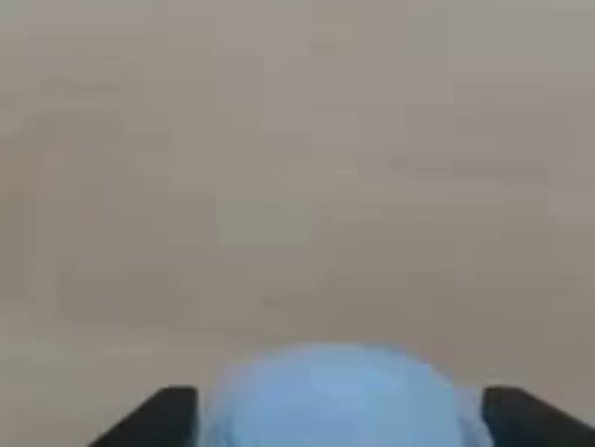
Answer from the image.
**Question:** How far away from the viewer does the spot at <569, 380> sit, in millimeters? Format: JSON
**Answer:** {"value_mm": 234}

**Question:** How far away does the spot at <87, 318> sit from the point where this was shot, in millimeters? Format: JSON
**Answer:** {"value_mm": 259}

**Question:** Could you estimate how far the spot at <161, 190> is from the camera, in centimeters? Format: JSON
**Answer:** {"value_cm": 25.2}

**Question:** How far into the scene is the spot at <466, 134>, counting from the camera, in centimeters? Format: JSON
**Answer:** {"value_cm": 23.5}

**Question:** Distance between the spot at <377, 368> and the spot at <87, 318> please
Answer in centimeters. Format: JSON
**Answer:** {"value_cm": 16.6}

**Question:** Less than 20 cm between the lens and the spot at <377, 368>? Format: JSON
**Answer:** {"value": true}

